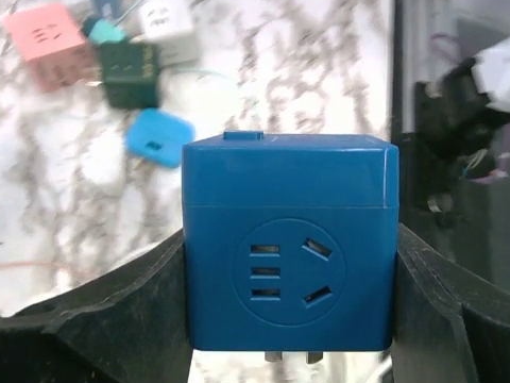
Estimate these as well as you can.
Which side of the pink cube at (51, 43) is the blue socket block at (289, 215) not on, right or left? Format: JSON
Answer:
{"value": "left"}
Scanning the photo from top to bottom, do you reach the pink cube at (51, 43) after the blue socket block at (289, 215)? Format: JSON
Answer:
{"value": "no"}
If a crop box centered on the pink cube at (51, 43) were slid until it was centered on the blue socket block at (289, 215), would it slide left or right? Format: JSON
Answer:
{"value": "right"}
With fake shallow focus locked on the nearest part of the scene, which of the blue socket block at (289, 215) or the pink cube at (51, 43) would look crisper? Format: JSON
Answer:
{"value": "the blue socket block"}
Sorting by position in the frame with the lowest in the image listed first, which of the blue socket block at (289, 215) or the pink cube at (51, 43) comes first? Format: JSON
Answer:
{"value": "the blue socket block"}
Is the sign of range_to(the blue socket block at (289, 215)) minus range_to(the pink cube at (51, 43)) negative or positive? Format: JSON
Answer:
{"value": "negative"}
